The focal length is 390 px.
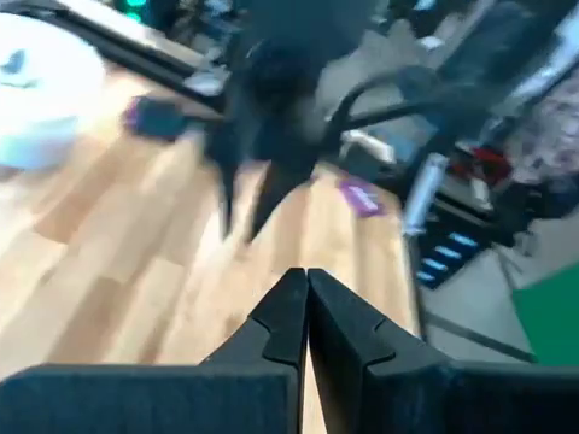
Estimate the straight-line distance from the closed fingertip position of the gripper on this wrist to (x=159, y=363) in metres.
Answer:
0.325

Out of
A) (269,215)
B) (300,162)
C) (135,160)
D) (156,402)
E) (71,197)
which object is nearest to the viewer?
(156,402)

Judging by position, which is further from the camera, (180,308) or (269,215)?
(180,308)

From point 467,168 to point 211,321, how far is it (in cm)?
306.4

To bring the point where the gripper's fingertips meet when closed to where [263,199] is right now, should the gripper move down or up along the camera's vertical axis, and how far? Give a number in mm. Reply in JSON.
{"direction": "up", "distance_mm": 35}

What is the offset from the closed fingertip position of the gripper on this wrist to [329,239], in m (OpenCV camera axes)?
(0.054, 0.014, 0.483)

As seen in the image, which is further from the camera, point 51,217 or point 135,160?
point 135,160

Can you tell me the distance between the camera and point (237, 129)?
26.5 centimetres

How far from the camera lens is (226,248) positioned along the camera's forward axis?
1.613 feet

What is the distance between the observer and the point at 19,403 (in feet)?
0.112

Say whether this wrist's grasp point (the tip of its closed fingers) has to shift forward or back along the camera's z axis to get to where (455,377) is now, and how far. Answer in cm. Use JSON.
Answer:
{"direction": "back", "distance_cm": 7.3}

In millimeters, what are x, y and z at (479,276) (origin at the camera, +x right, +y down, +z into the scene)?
(1181, 373, 2473)

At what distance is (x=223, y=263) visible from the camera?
0.475 metres

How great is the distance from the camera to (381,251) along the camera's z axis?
627 mm

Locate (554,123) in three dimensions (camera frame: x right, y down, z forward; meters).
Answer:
(1.779, -0.629, 2.686)

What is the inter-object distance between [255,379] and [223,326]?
403mm

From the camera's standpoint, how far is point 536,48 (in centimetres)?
57.2

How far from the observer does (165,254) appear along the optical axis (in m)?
0.446

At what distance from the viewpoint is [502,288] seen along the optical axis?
2.482 metres

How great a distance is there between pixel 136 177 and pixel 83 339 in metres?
0.229

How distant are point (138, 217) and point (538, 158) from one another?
2.897 meters

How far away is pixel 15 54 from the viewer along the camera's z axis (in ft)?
1.472

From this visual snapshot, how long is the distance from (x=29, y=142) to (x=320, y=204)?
40.8 cm

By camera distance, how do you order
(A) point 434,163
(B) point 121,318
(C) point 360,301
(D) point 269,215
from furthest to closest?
(A) point 434,163 > (B) point 121,318 > (D) point 269,215 > (C) point 360,301

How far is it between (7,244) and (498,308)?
253.2 cm

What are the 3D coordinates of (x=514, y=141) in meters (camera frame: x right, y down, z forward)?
(1.680, -0.564, 2.980)

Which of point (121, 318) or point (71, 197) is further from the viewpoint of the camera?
point (71, 197)
